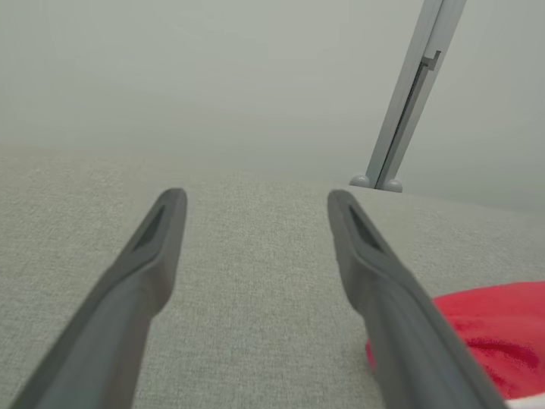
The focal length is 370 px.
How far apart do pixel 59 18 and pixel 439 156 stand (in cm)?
75.5

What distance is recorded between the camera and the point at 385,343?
0.231ft

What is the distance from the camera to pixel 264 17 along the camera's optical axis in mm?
605

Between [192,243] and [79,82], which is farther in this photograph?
[79,82]

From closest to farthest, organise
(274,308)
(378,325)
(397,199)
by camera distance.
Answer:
(378,325) → (274,308) → (397,199)

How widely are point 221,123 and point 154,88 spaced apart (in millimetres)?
139

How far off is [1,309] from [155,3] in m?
0.54

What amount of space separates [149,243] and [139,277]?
0.01 metres

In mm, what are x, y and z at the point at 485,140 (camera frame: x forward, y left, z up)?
(732, -424, 129)

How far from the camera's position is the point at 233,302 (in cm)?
26.7

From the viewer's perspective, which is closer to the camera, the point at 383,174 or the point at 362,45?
the point at 362,45

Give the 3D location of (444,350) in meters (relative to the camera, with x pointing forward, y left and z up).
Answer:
(0.063, -0.028, -0.024)

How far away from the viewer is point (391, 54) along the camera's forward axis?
639mm

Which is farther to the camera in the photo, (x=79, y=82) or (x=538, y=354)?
(x=79, y=82)

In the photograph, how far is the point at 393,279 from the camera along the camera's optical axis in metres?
0.07

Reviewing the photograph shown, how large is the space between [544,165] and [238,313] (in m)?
0.79

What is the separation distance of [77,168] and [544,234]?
52.6cm

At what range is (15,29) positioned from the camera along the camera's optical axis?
614 mm

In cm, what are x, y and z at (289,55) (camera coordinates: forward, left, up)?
(64.0, -3.1, 26.5)

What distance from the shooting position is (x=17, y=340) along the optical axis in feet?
0.72

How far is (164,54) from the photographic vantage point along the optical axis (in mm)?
638

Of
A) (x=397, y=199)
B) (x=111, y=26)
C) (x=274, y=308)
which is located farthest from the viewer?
(x=111, y=26)

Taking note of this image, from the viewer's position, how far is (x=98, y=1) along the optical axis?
59.1 centimetres
